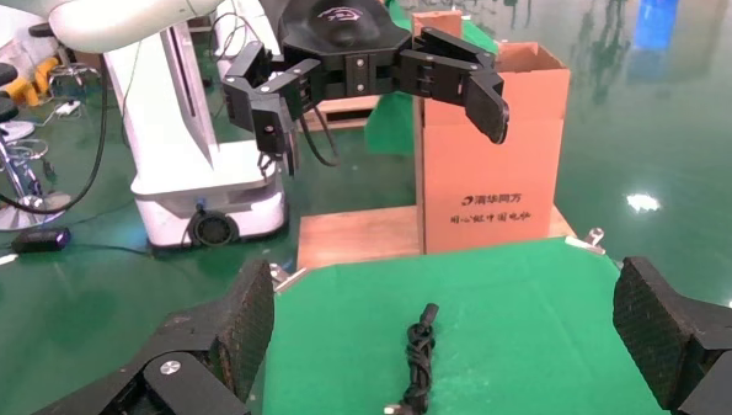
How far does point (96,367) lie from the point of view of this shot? 1.653 m.
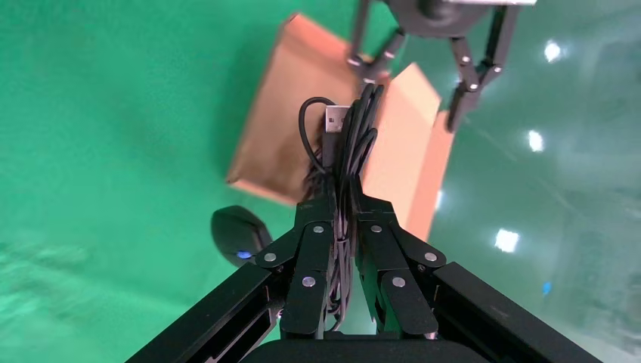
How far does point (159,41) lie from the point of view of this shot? 0.382 m.
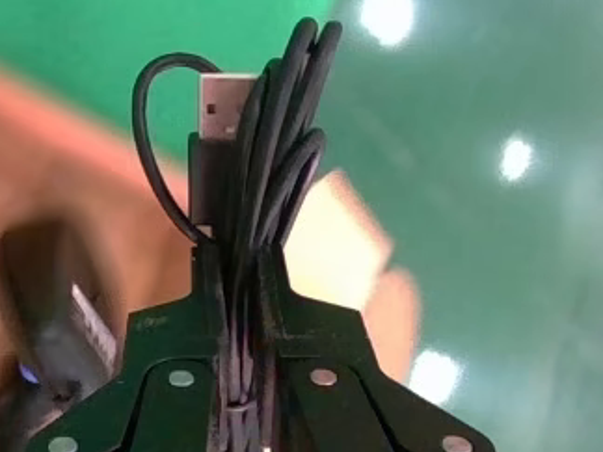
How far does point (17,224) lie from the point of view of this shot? 0.293 m.
